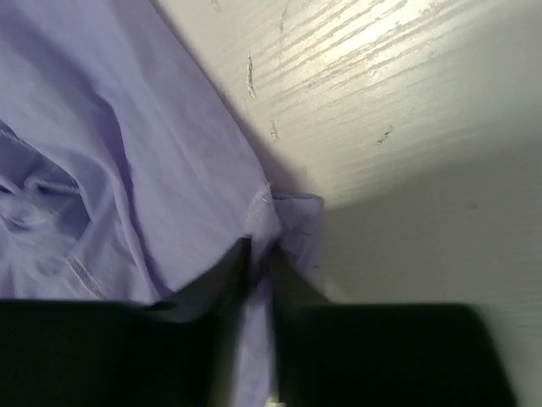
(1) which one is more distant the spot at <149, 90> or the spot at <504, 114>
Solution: spot at <149, 90>
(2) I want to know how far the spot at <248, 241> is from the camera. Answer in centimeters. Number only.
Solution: 13.8
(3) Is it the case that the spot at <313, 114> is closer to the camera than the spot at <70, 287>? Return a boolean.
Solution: true
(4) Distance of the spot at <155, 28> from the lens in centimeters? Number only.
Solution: 14.3
